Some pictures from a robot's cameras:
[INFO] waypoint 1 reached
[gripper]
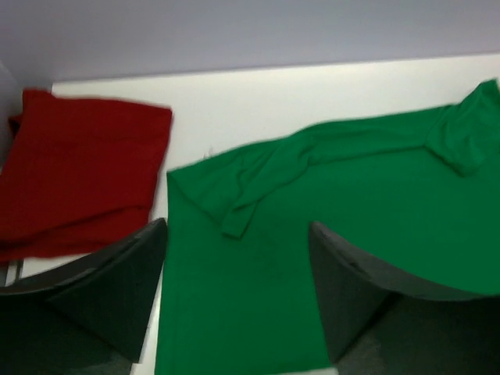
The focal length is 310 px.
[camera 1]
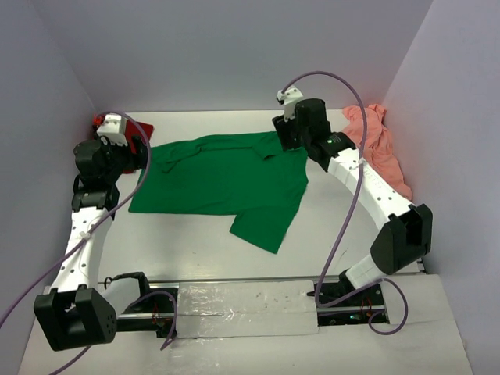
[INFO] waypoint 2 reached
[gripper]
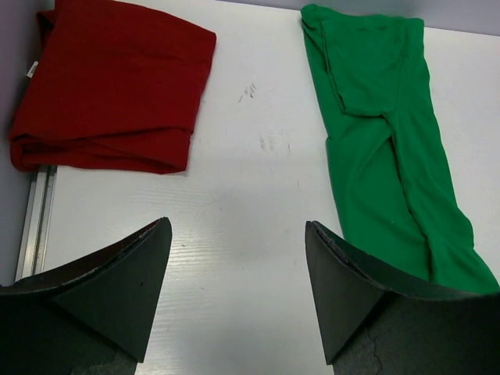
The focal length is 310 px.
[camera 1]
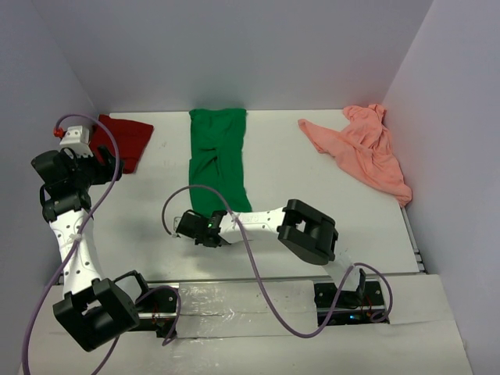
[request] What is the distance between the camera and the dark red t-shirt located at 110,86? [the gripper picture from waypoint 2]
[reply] 37.7 centimeters
